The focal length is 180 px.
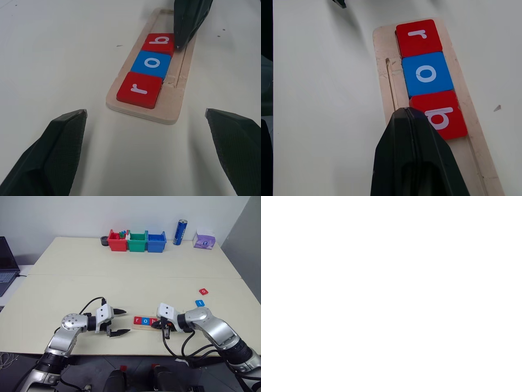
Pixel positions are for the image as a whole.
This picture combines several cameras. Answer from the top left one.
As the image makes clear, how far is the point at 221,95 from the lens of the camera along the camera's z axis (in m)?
0.137

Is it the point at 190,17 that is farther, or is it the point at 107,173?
the point at 190,17

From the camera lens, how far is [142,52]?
15.9 centimetres

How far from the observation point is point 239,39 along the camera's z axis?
18.1 centimetres

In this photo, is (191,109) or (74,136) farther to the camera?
(191,109)

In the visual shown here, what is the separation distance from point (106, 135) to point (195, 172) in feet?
0.202

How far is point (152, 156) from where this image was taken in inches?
4.41

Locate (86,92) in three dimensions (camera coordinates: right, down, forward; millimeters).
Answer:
(-37, -4, 148)

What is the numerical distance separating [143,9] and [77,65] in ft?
0.417

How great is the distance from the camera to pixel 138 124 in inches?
4.94

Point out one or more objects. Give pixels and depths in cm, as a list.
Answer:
- wooden tray [176,86]: 13.7 cm

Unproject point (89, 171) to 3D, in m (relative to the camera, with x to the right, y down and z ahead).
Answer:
(-0.025, 0.046, 0.108)

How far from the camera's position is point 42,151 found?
63 mm

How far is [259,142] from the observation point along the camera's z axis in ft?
0.209

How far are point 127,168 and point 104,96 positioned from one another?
61mm

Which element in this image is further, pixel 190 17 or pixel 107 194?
pixel 190 17

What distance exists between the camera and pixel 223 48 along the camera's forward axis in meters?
0.173

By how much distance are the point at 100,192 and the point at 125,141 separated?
3.4 cm
